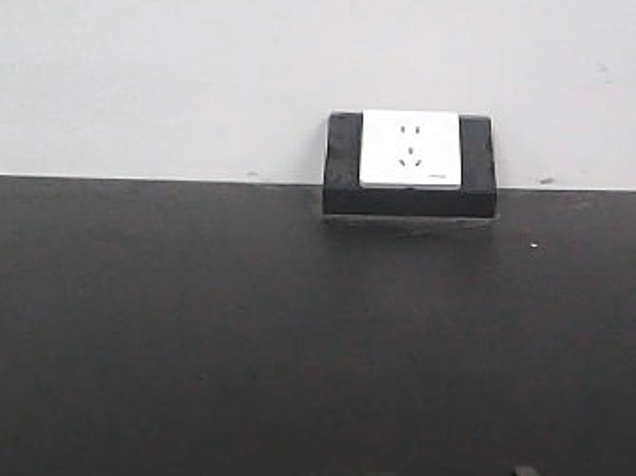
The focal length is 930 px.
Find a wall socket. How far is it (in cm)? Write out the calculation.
Location: (407, 145)
Opposite edges: (362, 149), (460, 149)
Span in pixels = 460 - 362 = 98 px
Actual span ≈ 8.5 cm
Distance = focal length * actual span / span in pixels = 930 * 8.5 / 98 = 80.7 cm
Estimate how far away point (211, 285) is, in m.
0.641
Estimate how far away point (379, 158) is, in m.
0.795
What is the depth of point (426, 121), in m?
0.823
